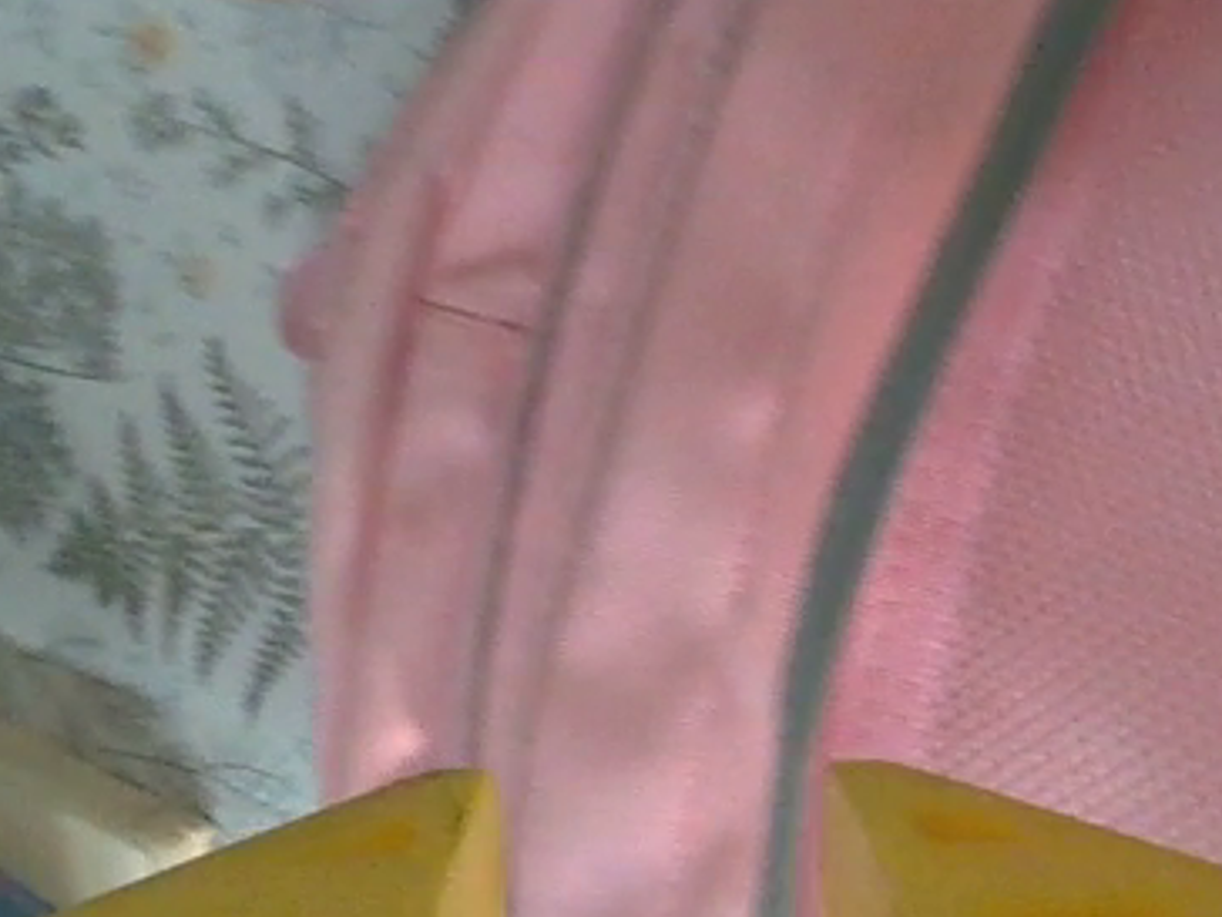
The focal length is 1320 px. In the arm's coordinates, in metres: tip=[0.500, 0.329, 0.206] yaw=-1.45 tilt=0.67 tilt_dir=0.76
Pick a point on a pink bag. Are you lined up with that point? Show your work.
Pink bag: at (669, 529)
Where the gripper would land if lowered vertically: (887, 679)
Gap right in the image ~ -0.028 m
Gap up in the image ~ 0.017 m
Image right, in the arm's axes = (cos(yaw), sin(yaw)) = (cos(-1.45), sin(-1.45)) = (0.121, -0.993)
Image up, in the arm's axes = (-sin(yaw), cos(yaw)) = (0.993, 0.121)
Move = gap right * image right + gap up * image up = -0.028 * (0.121, -0.993) + 0.017 * (0.993, 0.121) = (0.013, 0.030) m
Target = tip + move = (0.500, 0.329) + (0.013, 0.030) = (0.513, 0.359) m
Length of the move = sqrt(0.013**2 + 0.030**2) = 0.033 m
Lined up (within 0.02 m)? 0.033 >= 0.02, so no
